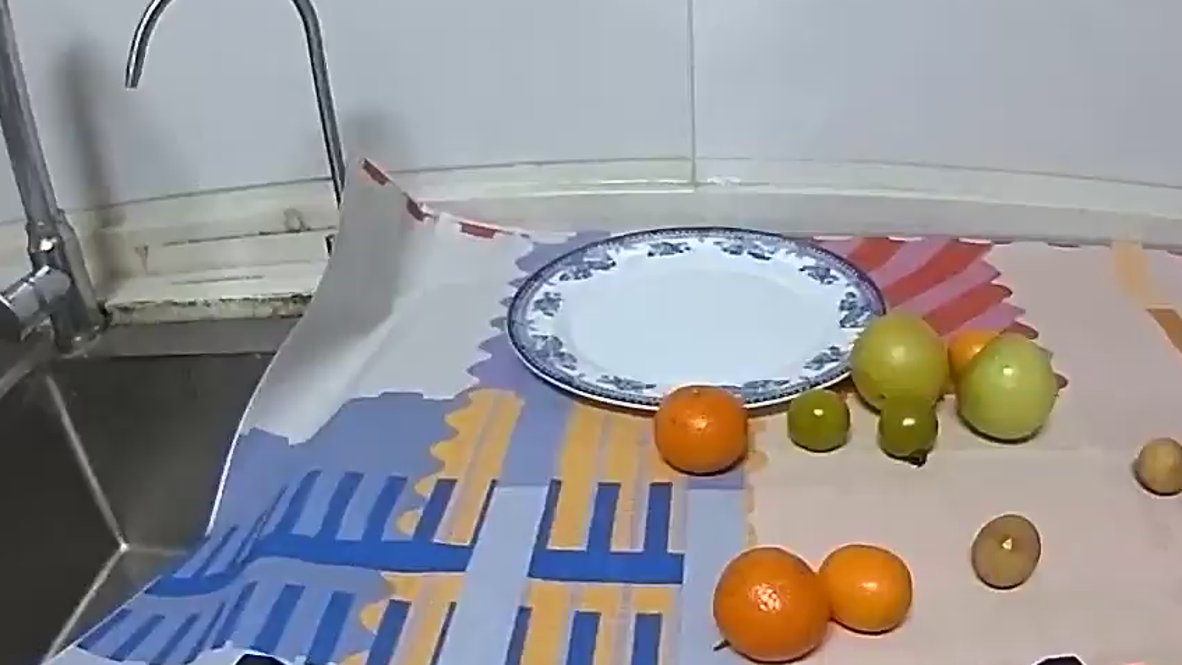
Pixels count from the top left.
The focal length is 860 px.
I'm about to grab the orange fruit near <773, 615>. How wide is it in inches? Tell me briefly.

About 1.5 inches, judging by the image.

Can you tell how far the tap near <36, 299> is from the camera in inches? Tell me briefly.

20.1 inches or so.

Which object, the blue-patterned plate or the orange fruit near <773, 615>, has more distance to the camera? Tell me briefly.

The blue-patterned plate, by depth.

